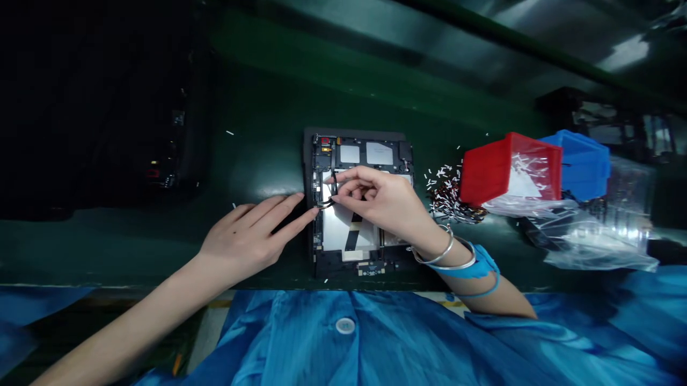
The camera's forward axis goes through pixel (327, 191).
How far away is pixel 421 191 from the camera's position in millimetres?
274

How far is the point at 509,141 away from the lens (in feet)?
0.76

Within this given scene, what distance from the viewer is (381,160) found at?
236mm

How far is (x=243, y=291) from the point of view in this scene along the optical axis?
31.2 cm

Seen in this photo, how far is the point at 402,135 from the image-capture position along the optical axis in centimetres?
25.1

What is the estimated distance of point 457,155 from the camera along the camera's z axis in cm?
30.3

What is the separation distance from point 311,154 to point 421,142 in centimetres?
20.2

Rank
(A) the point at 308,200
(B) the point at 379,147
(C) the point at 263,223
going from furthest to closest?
(B) the point at 379,147 → (A) the point at 308,200 → (C) the point at 263,223

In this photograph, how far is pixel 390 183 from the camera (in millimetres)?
157

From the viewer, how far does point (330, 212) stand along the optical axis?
0.695 ft

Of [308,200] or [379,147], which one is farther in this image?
[379,147]

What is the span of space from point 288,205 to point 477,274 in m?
0.21

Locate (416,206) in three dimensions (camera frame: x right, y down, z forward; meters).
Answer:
(0.083, 0.019, 0.155)

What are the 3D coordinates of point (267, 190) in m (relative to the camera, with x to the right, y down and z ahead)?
(-0.083, -0.002, 0.233)

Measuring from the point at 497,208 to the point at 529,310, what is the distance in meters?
0.16

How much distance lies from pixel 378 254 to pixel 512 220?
0.31 meters

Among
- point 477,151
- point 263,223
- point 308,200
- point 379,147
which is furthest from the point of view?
point 477,151

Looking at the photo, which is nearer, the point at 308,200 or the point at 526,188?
the point at 308,200

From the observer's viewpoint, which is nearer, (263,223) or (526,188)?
(263,223)

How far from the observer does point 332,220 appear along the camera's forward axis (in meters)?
0.21

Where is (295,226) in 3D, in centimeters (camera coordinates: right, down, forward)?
(-3.3, 4.8, 17.3)

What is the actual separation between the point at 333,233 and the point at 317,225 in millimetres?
25

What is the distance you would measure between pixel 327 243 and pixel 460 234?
0.812 ft
